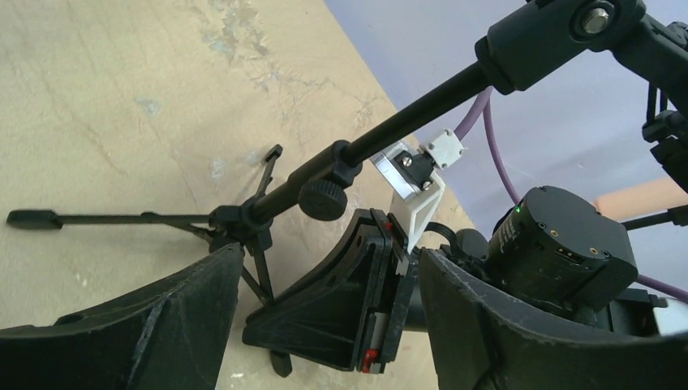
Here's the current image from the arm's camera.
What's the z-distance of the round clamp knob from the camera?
15.1 centimeters
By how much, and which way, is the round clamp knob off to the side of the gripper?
0.4 centimeters left
